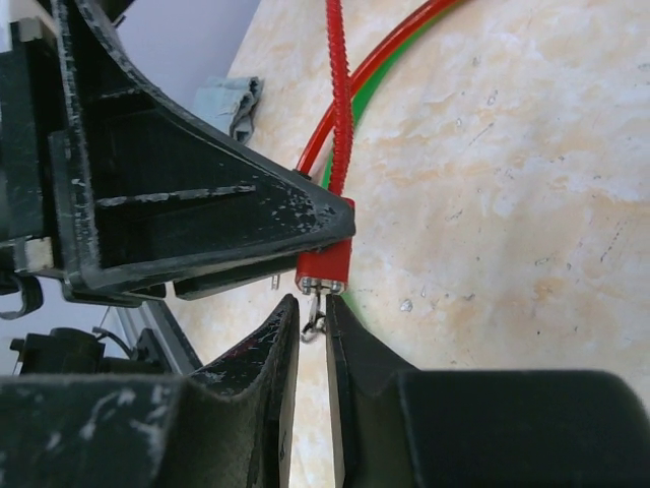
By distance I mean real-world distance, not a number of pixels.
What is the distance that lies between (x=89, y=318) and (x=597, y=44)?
2.609 ft

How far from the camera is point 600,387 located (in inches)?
1.34

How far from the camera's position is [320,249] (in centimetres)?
13.5

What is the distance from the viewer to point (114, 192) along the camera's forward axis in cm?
12.5

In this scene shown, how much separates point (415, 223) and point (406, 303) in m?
0.06

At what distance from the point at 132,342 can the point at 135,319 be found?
0.04 m

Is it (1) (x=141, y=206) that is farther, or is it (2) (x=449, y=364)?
(2) (x=449, y=364)

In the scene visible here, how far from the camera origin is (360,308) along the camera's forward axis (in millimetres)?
286

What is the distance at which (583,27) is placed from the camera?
226mm

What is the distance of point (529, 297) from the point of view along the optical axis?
0.20 metres

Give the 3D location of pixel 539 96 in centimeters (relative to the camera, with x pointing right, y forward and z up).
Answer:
(12.7, 23.3, 8.9)

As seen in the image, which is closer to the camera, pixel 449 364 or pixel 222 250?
pixel 222 250

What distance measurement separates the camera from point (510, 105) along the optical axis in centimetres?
24.5

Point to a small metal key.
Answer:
(311, 322)

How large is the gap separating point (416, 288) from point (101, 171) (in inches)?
7.54

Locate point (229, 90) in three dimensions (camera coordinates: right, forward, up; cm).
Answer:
(-12.4, 51.5, 20.3)

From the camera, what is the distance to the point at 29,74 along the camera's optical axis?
0.412 ft
